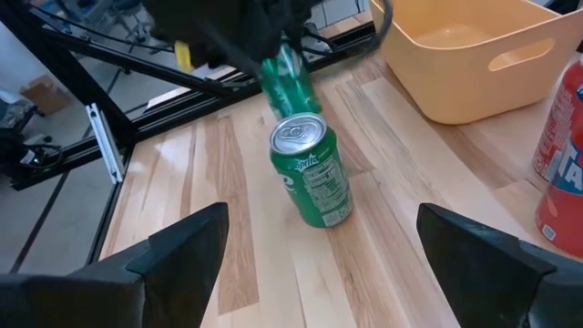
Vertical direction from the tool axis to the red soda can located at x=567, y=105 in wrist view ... up
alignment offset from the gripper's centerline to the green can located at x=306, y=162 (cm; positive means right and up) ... [-0.2, -3.5]
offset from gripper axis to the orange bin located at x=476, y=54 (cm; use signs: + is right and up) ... [16.5, 5.7]
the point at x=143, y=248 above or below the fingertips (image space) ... below
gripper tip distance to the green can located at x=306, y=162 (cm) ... 15.8
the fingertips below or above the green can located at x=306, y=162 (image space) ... below
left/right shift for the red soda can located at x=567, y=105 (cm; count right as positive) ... 20.7
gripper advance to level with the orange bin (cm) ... 21.4
